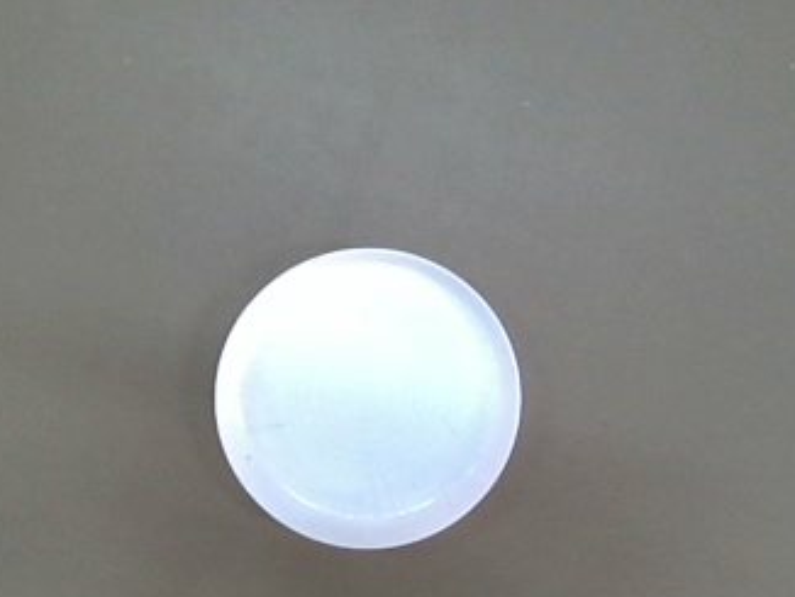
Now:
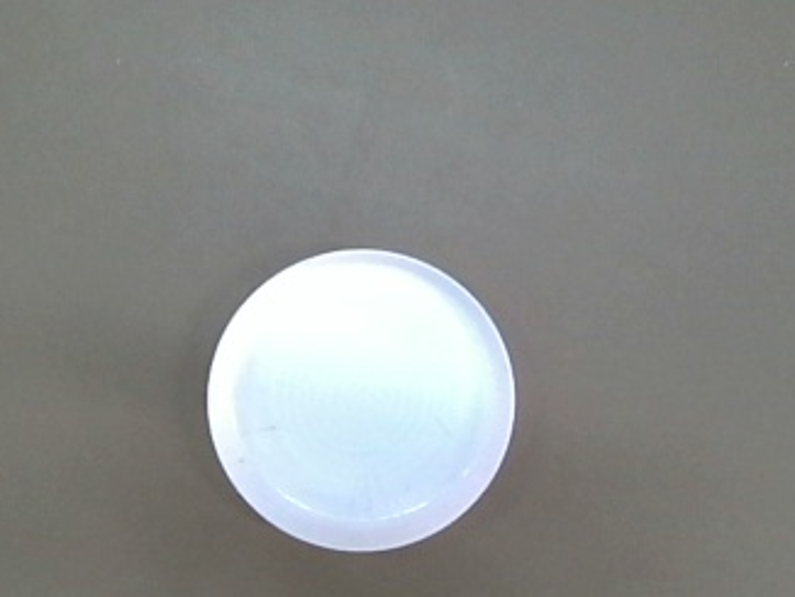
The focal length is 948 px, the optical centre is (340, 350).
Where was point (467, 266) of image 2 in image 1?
[473, 266]
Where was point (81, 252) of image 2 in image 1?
[90, 249]
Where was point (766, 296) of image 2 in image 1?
[772, 296]
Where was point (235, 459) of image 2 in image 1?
[242, 456]
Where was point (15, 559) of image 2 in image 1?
[22, 554]
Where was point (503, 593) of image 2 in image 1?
[508, 591]
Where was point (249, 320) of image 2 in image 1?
[257, 318]
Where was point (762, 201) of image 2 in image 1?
[768, 202]
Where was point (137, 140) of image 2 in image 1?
[147, 137]
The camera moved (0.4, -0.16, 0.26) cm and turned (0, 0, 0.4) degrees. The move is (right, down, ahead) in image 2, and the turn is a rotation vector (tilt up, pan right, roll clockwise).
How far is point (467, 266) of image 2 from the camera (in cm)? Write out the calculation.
In image 1: (473, 266)
Lens distortion: small
Corrected for the turn = (473, 266) rotated by (0, 0, -0.4) degrees = (472, 265)
Disparity in x = 472 - 467 = 5 px, too small to triangulate
Depth ≈ 58.1 cm
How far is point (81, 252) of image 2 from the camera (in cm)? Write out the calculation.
In image 1: (90, 249)
Lens distortion: small
Corrected for the turn = (90, 249) rotated by (0, 0, -0.4) degrees = (89, 251)
Disparity in x = 89 - 81 = 8 px, too small to triangulate
Depth ≈ 58.4 cm
